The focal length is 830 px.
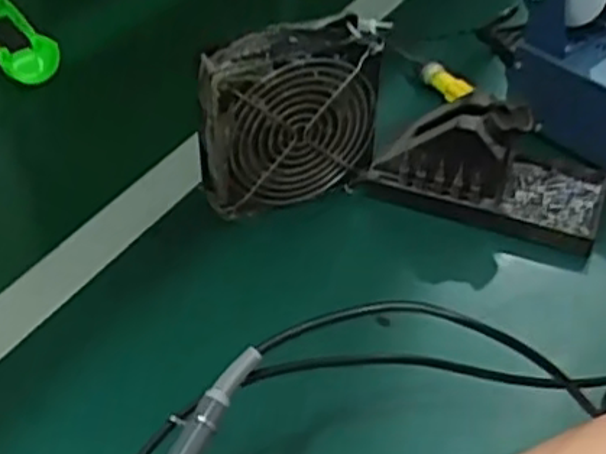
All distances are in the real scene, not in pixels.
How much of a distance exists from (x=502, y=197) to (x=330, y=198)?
11.9 centimetres

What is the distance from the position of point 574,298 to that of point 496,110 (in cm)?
13.2

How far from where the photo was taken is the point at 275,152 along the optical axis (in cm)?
56.2

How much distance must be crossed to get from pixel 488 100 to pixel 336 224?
0.134 m

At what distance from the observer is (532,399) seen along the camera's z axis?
0.473 m

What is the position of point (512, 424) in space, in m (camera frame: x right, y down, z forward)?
(0.117, 0.111, 0.472)

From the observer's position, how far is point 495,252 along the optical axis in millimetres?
555

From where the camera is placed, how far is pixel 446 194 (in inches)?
22.55

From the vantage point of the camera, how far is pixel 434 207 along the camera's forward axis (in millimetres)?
584

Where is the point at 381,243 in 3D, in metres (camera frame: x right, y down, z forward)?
(0.055, 0.012, 0.590)

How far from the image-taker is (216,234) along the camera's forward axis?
1.913ft

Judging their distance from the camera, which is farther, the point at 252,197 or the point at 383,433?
the point at 252,197

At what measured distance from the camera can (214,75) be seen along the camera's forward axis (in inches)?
20.05

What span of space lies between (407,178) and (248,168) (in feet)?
0.363

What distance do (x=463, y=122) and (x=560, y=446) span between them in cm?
23.2

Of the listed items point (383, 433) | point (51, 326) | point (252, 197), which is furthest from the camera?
point (252, 197)

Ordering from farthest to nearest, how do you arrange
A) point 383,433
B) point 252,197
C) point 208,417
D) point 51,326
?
point 252,197 > point 51,326 > point 383,433 > point 208,417

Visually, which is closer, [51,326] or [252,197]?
[51,326]

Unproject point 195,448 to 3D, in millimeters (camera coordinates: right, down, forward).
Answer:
(-48, 100, 371)

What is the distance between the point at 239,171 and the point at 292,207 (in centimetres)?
5.5

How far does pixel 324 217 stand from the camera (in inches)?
23.62

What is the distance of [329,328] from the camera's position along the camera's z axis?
1.321ft
